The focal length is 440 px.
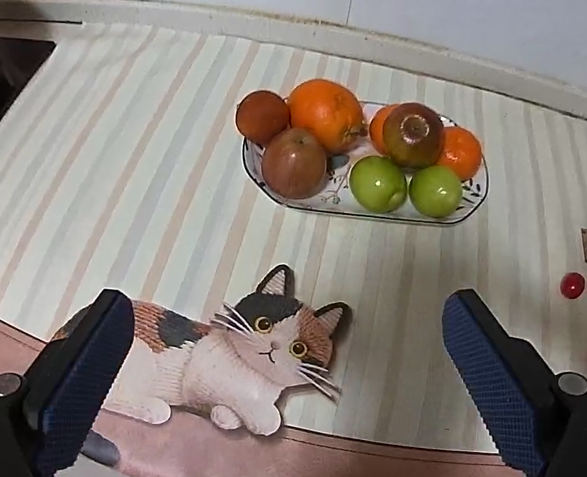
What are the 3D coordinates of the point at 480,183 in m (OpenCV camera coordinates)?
(0.209, -0.056, 0.454)

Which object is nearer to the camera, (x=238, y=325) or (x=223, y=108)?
(x=238, y=325)

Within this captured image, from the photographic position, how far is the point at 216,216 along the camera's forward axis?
444 millimetres

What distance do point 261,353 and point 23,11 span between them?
0.671 m

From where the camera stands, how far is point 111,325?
97 mm

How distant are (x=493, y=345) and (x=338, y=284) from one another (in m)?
0.332

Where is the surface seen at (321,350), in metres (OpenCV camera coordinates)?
(0.025, 0.102, 0.388)

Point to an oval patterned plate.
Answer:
(470, 203)

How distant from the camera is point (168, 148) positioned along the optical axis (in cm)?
47.9

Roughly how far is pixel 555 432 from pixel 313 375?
324 mm

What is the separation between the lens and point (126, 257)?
415 mm

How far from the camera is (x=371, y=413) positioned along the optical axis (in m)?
0.364

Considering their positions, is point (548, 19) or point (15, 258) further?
point (548, 19)

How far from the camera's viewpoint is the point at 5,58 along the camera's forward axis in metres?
0.532

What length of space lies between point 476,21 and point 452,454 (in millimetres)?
500

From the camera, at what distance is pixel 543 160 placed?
50.8cm

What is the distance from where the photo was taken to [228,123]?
1.646 ft

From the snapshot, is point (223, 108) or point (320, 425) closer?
point (320, 425)
